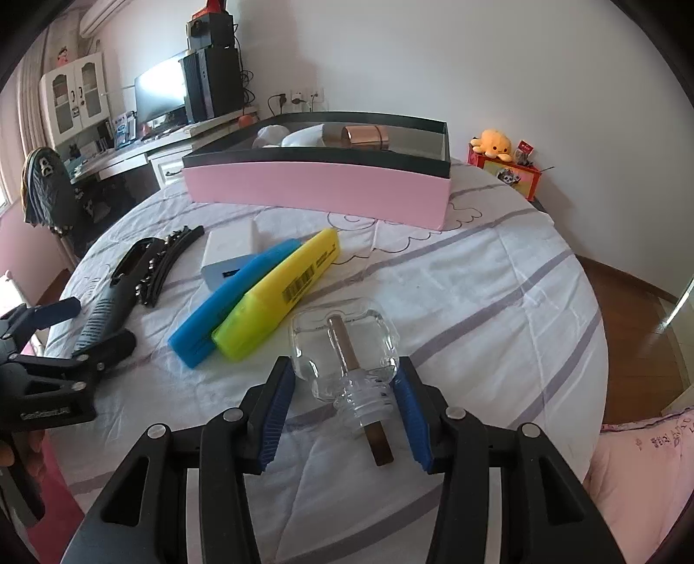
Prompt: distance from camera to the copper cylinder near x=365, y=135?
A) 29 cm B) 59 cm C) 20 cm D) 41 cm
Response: A

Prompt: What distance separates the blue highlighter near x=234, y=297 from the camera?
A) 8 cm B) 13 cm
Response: B

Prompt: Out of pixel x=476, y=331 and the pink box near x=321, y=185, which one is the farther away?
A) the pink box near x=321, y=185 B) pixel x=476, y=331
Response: A

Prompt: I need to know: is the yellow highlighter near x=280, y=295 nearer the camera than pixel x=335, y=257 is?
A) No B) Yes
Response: B

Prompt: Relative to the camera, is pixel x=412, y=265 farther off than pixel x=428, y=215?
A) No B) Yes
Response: A

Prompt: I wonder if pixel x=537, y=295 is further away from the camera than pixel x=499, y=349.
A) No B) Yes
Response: B

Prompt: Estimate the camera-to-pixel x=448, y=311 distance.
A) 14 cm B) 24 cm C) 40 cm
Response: A

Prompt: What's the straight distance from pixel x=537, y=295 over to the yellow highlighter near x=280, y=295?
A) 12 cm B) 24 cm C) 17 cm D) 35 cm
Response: C

